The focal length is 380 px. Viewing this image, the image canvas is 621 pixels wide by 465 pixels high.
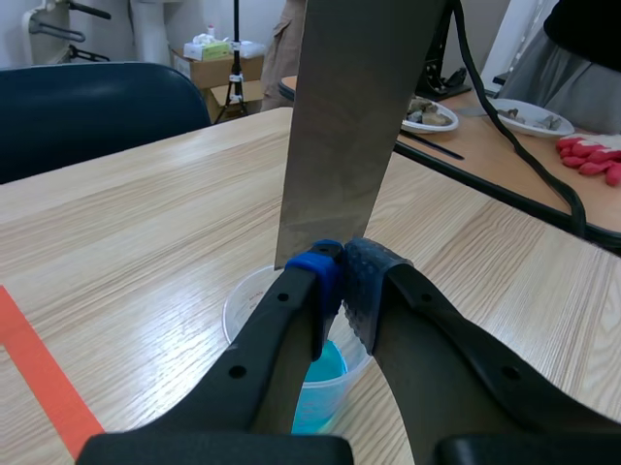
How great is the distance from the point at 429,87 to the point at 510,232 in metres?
0.512

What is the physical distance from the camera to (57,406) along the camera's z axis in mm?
250

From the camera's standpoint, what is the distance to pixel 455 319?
8.3 cm

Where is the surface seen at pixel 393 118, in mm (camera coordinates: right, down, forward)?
(27, -41, 127)

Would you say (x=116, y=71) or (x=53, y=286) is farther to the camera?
(x=116, y=71)

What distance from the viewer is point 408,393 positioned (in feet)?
0.312

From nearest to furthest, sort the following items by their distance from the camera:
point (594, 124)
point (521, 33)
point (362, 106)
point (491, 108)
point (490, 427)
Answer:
point (490, 427) < point (362, 106) < point (491, 108) < point (594, 124) < point (521, 33)

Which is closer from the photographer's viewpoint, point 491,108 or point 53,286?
point 53,286

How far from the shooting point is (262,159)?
0.545m

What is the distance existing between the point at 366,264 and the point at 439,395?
0.139ft

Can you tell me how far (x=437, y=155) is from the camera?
2.030 ft

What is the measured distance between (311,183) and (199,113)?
1.788 feet

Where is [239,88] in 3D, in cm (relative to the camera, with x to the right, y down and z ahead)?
(-35.8, -73.7, 183.9)

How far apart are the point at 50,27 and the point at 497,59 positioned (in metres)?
2.713

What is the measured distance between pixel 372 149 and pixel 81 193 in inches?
16.15

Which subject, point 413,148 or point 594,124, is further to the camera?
point 594,124

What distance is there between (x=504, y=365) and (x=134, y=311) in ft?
1.015

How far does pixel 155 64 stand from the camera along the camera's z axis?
1.933ft

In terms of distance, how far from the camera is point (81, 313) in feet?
1.008

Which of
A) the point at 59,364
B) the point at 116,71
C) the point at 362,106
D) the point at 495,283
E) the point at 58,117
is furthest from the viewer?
the point at 116,71

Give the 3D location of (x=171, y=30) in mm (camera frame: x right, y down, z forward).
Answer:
(-794, -1180, 2115)

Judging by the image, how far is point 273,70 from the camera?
40.89 inches

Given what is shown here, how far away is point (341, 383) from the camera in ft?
0.673
